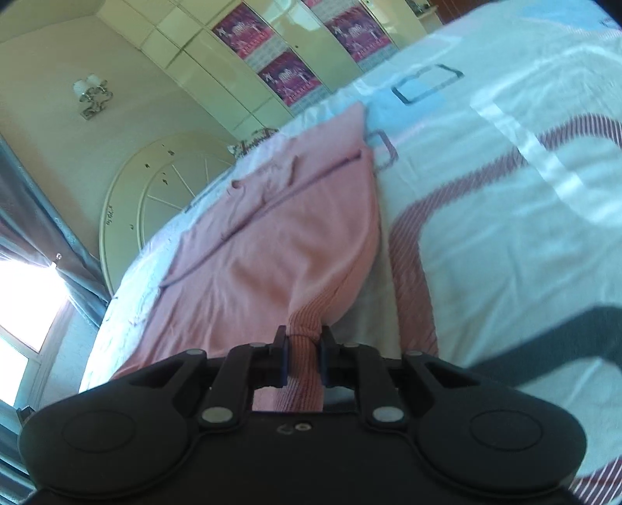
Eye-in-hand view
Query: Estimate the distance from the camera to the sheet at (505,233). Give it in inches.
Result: It's about 6.5 inches away.
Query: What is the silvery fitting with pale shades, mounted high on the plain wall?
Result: It is a wall lamp.
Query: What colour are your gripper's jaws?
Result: Black
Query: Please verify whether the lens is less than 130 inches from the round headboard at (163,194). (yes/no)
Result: Yes.
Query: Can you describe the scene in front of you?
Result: My black gripper is in front of a bed, closed around part of a pink knitted garment lying on a patterned cover. Behind the bed are a cream headboard, a wall lamp and cream panels with calendar-like posters on them. A bright window with grey-blue curtains is on the left.
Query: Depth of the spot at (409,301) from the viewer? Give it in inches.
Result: I'd say 7.4 inches.
